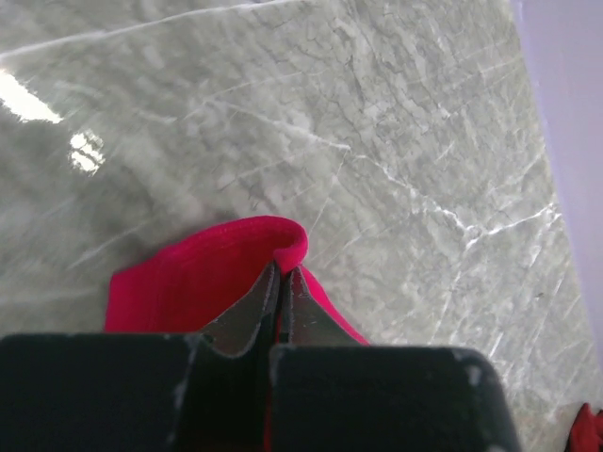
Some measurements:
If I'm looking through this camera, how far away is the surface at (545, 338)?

About 48.0 centimeters.

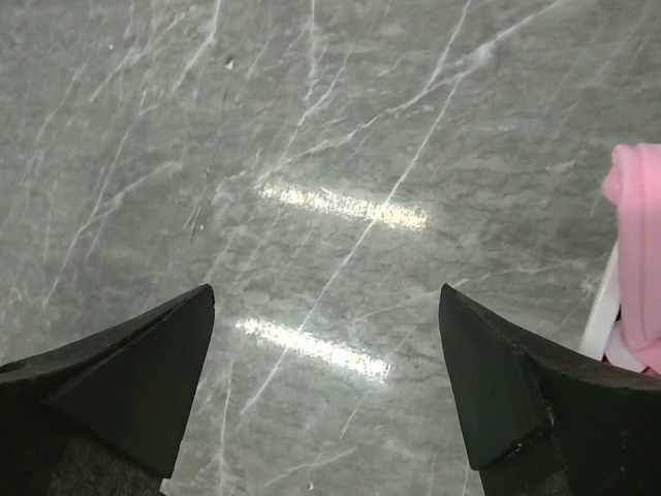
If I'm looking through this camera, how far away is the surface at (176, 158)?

About 40.7 centimeters.

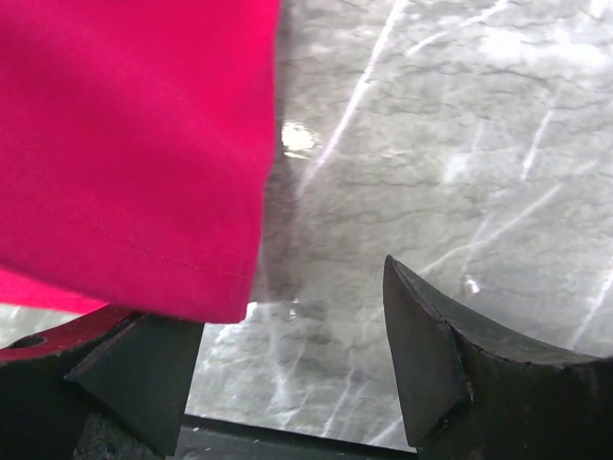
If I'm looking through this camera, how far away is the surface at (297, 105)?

About 18.2 centimeters.

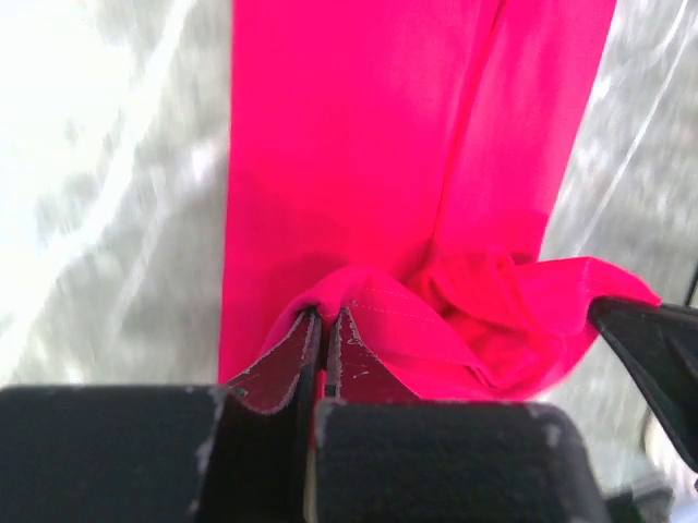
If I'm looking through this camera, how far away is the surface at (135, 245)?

About 17.4 centimeters.

